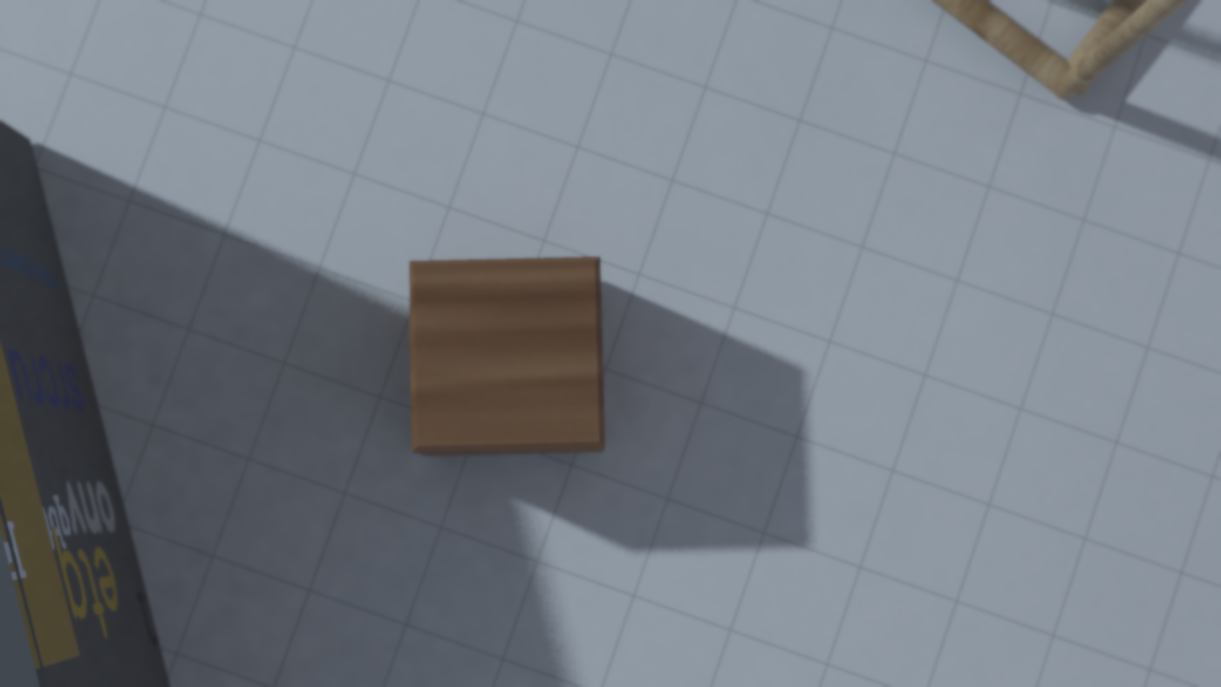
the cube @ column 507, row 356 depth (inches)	10.7
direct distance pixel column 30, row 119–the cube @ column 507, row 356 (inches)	3.7
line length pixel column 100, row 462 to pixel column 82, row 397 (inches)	0.4
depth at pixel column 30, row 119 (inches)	11.9
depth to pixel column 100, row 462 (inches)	11.4
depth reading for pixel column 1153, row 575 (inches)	11.8
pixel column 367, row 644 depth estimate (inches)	11.7
